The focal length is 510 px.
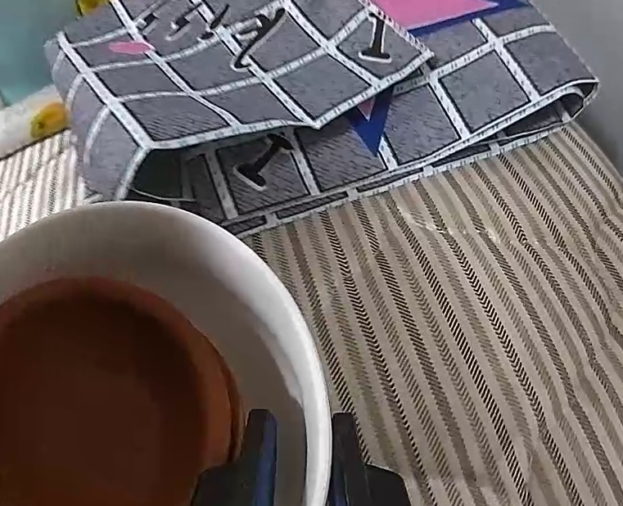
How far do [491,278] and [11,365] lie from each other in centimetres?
17.4

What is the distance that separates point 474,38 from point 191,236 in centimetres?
19.5

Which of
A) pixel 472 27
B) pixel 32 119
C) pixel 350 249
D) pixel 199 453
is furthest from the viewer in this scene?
pixel 32 119

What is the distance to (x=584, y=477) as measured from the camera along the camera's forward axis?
0.142 m

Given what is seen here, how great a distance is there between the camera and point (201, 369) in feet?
0.374

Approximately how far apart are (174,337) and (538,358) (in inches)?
5.18

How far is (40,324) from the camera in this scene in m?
0.113

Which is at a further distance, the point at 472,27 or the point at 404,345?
the point at 472,27

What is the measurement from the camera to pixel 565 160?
233mm

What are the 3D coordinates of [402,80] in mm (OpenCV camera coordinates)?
(46, -88, 244)

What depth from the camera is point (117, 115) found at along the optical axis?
19.2 cm

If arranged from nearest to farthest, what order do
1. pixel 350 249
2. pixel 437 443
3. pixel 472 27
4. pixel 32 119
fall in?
pixel 437 443, pixel 350 249, pixel 472 27, pixel 32 119

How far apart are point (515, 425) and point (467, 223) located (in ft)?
0.304

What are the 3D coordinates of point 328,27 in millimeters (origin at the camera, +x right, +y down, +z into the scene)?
(10, -121, 251)

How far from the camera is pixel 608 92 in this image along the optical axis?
357mm

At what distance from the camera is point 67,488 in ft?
0.337

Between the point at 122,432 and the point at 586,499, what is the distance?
14.8 centimetres

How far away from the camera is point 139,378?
0.382 feet

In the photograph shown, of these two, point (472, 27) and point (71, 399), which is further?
point (472, 27)

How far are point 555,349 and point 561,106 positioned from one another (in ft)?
0.427

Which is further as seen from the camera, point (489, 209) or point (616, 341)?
point (489, 209)

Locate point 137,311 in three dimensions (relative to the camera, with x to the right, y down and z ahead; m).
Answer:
(-0.042, 0.014, 0.118)

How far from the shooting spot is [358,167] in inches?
9.28
